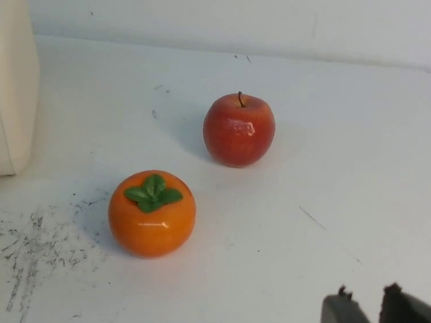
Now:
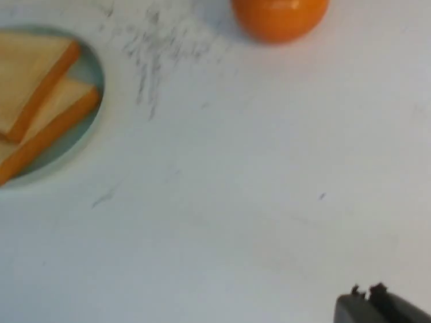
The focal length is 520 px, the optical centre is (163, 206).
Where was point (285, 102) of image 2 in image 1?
[156, 314]
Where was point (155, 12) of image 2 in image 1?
[39, 217]
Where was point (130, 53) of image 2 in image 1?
[7, 257]
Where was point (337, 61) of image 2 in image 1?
[203, 276]
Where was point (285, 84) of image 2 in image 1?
[157, 296]
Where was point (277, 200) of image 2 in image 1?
out of view
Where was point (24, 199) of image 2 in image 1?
out of view
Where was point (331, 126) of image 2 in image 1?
out of view
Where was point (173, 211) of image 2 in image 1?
out of view
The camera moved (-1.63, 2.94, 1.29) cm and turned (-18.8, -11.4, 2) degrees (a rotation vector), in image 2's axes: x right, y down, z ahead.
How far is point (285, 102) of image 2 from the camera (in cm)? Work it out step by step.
Match in image 1: (156, 314)
Lens distortion: small
With the camera's turn undone = (156, 314) rotated by (18.8, 11.4, -2) degrees = (262, 140)
Parallax in y = 140 - 102 = 38 px
Pixels from centre = 140 - 206 = -66 px
Depth = (focal length × move down - pixels from centre × move ahead) / parallax = (520 × 2.94 - (-66) × 1.29) / 38 = (1528.8 - (-85.14)) / 38 = 1613.94 / 38 = 42.5 cm
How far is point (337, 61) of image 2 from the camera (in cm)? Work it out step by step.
Match in image 1: (203, 276)
Lens distortion: small
With the camera's turn undone = (203, 276) rotated by (18.8, 11.4, -2) degrees = (312, 99)
Parallax in y = 99 - 61 = 38 px
Pixels from centre = 99 - 206 = -107 px
Depth = (focal length × move down - pixels from centre × move ahead) / parallax = (520 × 2.94 - (-107) × 1.29) / 38 = (1528.8 - (-138.03)) / 38 = 1666.83 / 38 = 43.9 cm
